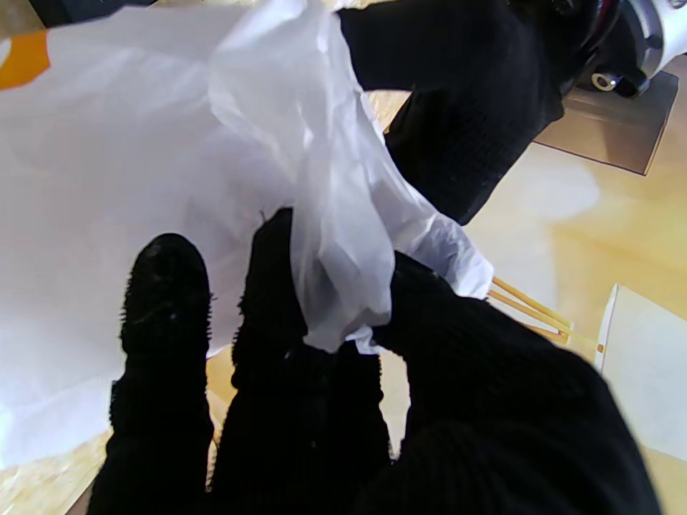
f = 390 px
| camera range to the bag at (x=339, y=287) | 3 in. |
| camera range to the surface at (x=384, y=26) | 4 in. |
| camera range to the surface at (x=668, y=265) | 21 in. |
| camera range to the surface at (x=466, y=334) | 3 in. |
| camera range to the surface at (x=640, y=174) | 23 in. |
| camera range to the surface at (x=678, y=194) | 23 in. |
